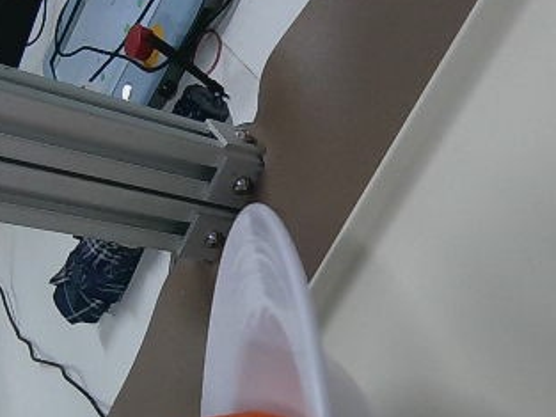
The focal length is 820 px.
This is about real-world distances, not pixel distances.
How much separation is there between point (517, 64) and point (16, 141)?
206mm

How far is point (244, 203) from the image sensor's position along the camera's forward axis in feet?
1.37

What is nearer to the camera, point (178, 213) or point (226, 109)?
point (178, 213)

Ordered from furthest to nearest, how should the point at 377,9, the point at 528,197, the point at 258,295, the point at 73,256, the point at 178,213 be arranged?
the point at 73,256, the point at 178,213, the point at 377,9, the point at 528,197, the point at 258,295

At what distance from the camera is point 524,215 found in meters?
0.28

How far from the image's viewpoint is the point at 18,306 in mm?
965

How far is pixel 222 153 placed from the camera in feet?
1.32

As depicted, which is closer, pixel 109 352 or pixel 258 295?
pixel 258 295

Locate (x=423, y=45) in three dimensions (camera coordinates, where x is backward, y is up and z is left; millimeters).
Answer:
(-338, 66, -59)

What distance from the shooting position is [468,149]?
1.016 ft

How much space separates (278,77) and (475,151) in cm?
13.5

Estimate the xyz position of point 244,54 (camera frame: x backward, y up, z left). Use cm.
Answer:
(-65.7, 12.2, 2.7)

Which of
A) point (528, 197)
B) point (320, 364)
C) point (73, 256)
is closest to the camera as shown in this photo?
point (320, 364)

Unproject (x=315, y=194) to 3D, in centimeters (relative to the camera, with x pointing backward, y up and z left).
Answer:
(-37.6, 0.6, -1.7)

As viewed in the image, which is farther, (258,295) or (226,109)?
(226,109)

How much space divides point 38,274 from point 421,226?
0.70 meters

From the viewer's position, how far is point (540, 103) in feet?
0.94

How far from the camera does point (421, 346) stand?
31.0 cm

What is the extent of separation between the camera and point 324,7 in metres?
0.39

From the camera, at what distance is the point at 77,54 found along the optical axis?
863mm

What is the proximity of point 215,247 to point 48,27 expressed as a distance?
0.70 m

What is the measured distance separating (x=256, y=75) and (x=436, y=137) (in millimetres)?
336

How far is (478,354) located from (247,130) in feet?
0.61
